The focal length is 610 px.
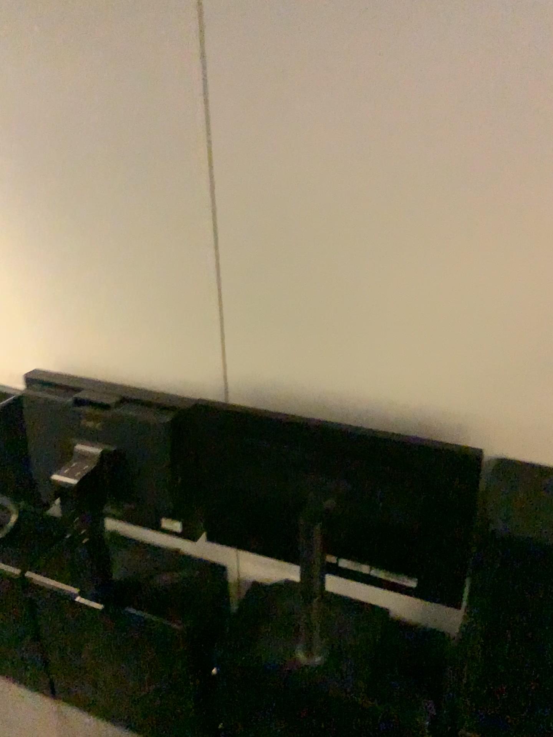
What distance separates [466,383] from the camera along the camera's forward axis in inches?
42.4

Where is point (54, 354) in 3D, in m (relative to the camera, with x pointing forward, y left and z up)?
(1.49, 0.53, 0.02)

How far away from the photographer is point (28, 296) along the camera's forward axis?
1446mm

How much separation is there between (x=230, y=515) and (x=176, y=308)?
457 mm

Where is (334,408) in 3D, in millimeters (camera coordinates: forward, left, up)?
(1213, -116, -96)

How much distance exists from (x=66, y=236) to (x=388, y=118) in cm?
74

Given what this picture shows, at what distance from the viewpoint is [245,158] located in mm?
1070

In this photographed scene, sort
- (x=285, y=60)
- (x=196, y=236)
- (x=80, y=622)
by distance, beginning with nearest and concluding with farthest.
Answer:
(x=285, y=60) → (x=196, y=236) → (x=80, y=622)

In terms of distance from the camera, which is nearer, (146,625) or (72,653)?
(146,625)

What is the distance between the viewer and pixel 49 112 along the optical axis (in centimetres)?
121

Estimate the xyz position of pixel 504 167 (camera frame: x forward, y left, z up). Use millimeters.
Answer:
(917, -342, 289)

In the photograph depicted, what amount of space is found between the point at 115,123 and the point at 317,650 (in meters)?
1.11

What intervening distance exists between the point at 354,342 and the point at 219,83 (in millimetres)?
507

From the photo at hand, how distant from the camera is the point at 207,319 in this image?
4.08 ft

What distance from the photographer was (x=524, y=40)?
848 mm

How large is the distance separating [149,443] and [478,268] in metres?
0.74

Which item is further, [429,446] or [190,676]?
[190,676]

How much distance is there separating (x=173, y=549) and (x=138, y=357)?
0.51 m

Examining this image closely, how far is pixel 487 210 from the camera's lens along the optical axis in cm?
95

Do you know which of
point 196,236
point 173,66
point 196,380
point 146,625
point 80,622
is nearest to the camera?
point 173,66

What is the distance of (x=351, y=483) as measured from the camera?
3.69 feet

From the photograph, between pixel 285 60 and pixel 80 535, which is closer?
pixel 285 60

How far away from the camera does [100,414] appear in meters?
1.33
